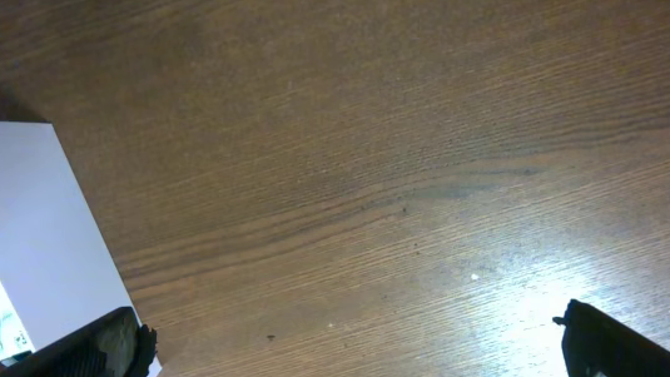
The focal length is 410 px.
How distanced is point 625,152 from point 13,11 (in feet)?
1.409

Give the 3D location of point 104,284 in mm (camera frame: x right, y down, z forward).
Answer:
(-156, 65, 275)

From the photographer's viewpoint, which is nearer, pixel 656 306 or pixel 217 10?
pixel 217 10

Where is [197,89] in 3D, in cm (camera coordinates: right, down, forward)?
(-9.3, -6.7, 27.4)

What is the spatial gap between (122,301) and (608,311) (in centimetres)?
35.2

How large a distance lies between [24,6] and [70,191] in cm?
12.6

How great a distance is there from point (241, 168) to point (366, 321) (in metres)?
0.142

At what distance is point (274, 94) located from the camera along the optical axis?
0.275 meters

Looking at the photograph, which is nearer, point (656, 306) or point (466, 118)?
point (466, 118)

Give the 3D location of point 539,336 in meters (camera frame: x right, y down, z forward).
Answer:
(0.151, 0.109, 0.301)

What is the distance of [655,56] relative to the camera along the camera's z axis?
0.276m

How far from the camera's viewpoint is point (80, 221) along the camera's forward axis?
0.888 ft

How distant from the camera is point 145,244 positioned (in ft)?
0.939

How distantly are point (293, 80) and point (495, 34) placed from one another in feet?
0.461

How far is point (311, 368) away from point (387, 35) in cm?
24.3

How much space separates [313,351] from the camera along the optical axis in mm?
299

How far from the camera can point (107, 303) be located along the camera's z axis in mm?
269

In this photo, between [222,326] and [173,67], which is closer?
[173,67]

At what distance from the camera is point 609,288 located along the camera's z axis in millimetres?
297

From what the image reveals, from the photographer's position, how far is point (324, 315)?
11.63 inches

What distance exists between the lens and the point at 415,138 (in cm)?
28.0
